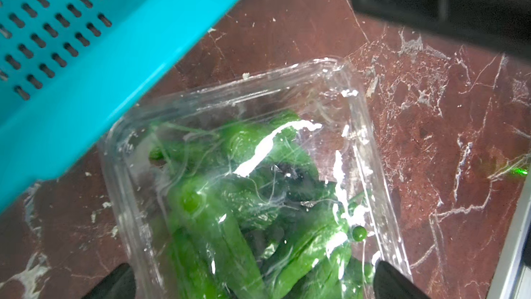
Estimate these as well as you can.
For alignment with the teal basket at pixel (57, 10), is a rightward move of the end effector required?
no
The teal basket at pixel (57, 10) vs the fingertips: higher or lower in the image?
higher
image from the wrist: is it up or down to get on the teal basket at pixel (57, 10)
up
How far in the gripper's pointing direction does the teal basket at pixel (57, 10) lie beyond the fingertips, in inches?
approximately 4.1 inches
